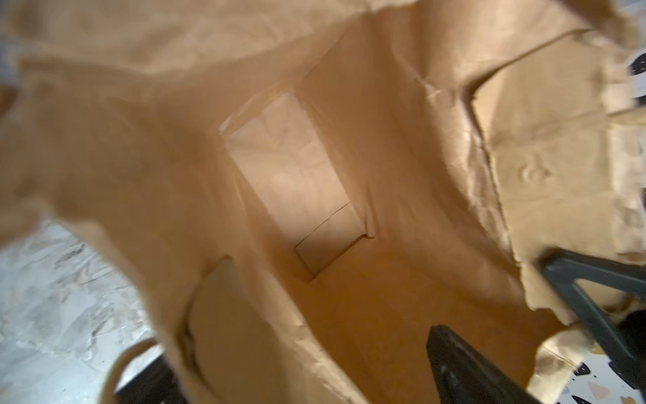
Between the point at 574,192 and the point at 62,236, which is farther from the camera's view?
the point at 62,236

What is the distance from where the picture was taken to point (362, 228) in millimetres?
321

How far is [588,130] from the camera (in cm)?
9.2

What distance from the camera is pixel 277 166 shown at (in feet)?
0.913

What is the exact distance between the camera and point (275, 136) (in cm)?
27.2

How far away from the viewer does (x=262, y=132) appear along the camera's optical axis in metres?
0.267

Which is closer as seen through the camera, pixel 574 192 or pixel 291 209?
pixel 574 192

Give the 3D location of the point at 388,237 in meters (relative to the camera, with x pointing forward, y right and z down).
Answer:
(0.274, 0.084, 0.032)

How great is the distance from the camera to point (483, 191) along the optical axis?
0.130 m

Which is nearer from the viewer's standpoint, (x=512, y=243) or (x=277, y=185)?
(x=512, y=243)

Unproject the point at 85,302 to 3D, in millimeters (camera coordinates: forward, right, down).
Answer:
(237, -246, 90)

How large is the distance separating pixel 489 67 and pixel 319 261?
262 mm

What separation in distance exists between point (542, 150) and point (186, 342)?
0.518 feet

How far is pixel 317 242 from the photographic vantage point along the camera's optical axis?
311mm

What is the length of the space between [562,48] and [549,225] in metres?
0.083

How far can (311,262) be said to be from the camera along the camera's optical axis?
31.1cm

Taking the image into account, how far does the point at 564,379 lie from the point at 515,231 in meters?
0.114

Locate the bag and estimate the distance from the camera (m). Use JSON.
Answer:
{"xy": [290, 168], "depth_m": 0.283}
